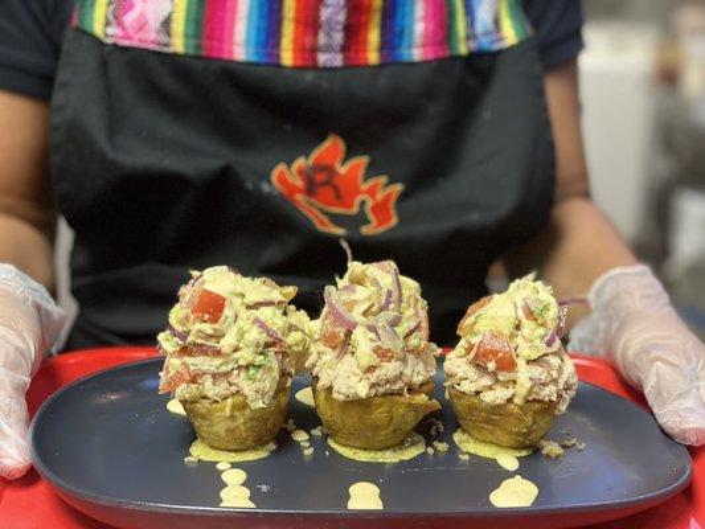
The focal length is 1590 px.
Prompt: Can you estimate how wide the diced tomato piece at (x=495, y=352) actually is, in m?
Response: 0.020 m

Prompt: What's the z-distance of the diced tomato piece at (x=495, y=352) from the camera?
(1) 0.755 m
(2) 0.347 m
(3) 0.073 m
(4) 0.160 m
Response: (1) 0.755 m

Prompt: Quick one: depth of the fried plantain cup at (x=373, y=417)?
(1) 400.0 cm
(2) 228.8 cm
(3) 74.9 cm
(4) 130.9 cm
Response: (3) 74.9 cm

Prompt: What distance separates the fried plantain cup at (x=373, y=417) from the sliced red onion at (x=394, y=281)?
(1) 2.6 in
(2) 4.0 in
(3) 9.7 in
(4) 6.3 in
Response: (1) 2.6 in

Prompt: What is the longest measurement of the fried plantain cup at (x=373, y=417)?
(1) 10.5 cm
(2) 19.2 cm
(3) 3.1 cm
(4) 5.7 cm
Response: (4) 5.7 cm

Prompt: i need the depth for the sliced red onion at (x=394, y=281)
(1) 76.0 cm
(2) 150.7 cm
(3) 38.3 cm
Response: (1) 76.0 cm

